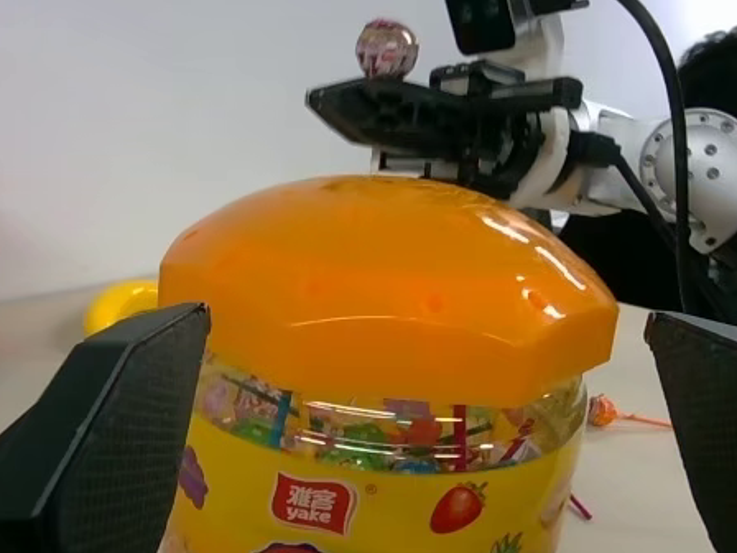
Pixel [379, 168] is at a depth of 31.1 centimetres.
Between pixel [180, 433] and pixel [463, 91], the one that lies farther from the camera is pixel [463, 91].
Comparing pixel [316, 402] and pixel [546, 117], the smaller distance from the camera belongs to pixel [316, 402].
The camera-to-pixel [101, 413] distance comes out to 6.5 centimetres.
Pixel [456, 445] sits 15.3 centimetres from the camera.
